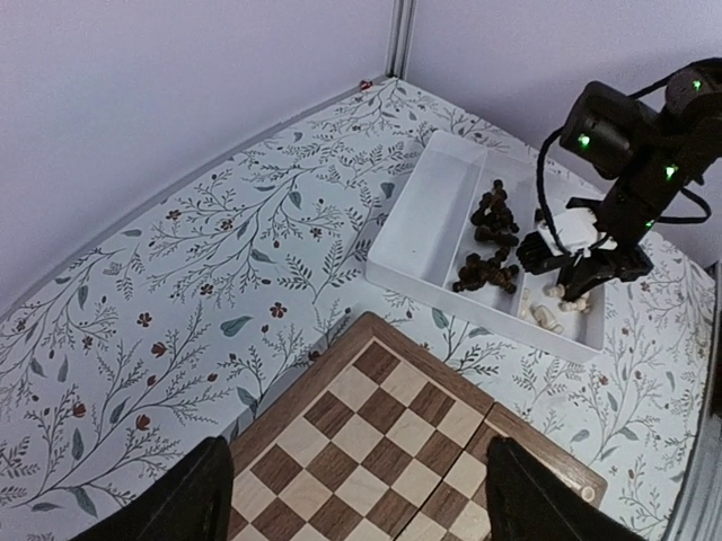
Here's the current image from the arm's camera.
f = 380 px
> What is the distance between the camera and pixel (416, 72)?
Around 27.9 inches.
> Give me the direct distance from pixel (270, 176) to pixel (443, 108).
Around 13.4 inches.
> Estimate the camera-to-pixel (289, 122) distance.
Around 22.3 inches.
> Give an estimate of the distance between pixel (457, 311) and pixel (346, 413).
Around 6.0 inches.
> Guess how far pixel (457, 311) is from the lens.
Around 14.8 inches.
